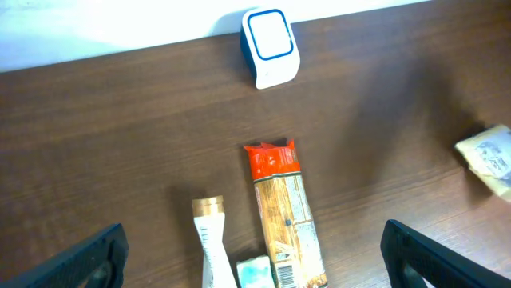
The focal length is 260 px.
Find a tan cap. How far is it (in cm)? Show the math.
Position in the image: (208, 206)
Edges: (192, 208), (222, 204)
Apparent size = sqrt((222 - 192)^2 + (208 - 204)^2) = 30 px
Physical size ≈ 4.5 cm
Depth = focal length * physical size / apparent size = 260 * 4.5 / 30 = 39.0 cm
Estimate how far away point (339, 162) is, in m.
0.50
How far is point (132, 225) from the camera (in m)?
0.41
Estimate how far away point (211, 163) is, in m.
0.46
